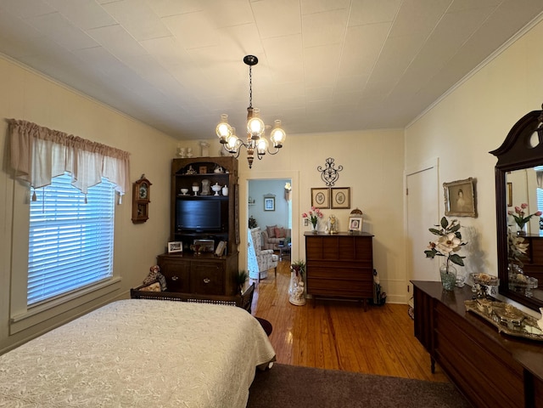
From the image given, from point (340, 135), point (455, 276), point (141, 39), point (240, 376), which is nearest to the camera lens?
point (240, 376)

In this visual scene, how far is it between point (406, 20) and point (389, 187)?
256 cm

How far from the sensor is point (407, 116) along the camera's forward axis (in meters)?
3.12

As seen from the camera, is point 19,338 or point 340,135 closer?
point 19,338

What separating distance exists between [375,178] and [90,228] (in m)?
3.97

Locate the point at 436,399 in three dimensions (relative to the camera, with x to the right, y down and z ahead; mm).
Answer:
(1296, 1536, 1785)

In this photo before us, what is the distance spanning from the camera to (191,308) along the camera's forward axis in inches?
73.9

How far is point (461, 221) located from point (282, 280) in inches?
132

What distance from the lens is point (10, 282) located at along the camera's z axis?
1.88 m

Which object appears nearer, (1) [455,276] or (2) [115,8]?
(2) [115,8]

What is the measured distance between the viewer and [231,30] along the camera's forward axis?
1.57m

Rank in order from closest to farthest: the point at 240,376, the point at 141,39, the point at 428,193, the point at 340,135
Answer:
the point at 240,376 < the point at 141,39 < the point at 428,193 < the point at 340,135

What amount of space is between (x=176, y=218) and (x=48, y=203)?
1875 millimetres

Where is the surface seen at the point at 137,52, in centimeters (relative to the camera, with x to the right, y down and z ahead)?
(-106, -120, 180)

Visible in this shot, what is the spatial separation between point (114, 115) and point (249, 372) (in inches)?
126

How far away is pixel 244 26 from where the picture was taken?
154 cm

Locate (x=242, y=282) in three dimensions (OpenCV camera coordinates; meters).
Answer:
(-0.49, 1.32, 3.82)

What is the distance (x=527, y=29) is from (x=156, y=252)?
4.53 m

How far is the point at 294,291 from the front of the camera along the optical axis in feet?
11.7

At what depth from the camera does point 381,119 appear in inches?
128

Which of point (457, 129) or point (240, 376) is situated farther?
point (457, 129)

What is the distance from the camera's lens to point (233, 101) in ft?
8.67

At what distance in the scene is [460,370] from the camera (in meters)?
1.61
